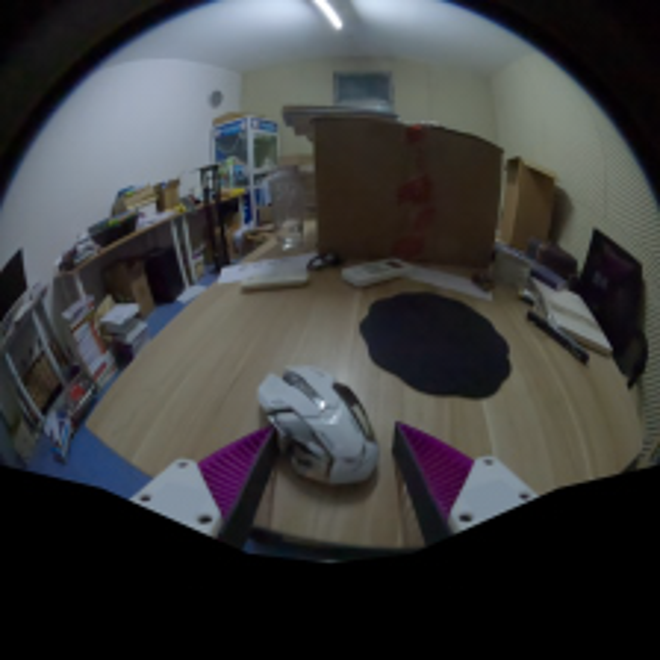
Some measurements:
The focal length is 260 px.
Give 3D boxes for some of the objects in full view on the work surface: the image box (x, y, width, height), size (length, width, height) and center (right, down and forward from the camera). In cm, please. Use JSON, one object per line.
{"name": "white computer mouse", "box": [259, 365, 121, 118], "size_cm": [10.1, 6.3, 4.4], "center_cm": [-0.9, 7.4, 18.5]}

